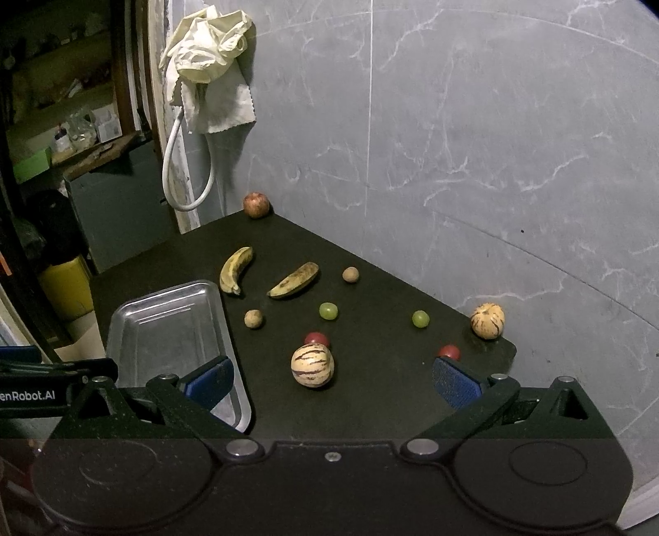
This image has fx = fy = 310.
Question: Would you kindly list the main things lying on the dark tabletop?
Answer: Metal tray, two bananas, striped melons, small round fruits in green, tan and red.

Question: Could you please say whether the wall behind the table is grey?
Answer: Yes, it is grey.

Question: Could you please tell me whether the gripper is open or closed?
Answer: The gripper is open, with its jaws spread wide apart.

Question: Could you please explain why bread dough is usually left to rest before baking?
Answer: Resting gives the yeast time to produce gas, which makes the dough rise.

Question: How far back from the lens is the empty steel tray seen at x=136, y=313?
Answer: 46.2 cm.

